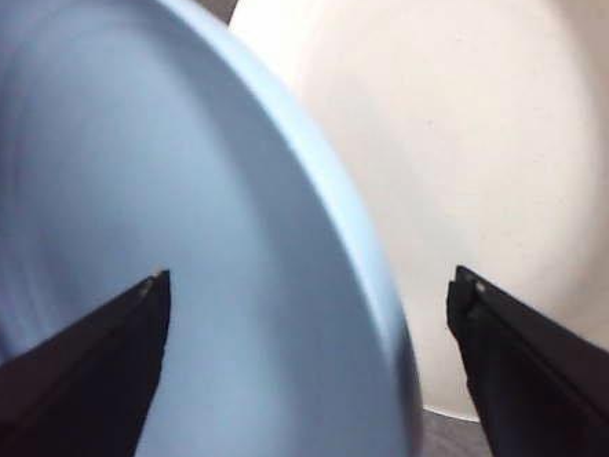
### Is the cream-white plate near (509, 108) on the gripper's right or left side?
right

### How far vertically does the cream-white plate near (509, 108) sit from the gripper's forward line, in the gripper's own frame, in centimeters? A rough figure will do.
1cm up

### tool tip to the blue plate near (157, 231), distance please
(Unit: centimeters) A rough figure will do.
7cm

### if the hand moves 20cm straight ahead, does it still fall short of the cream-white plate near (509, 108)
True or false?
false

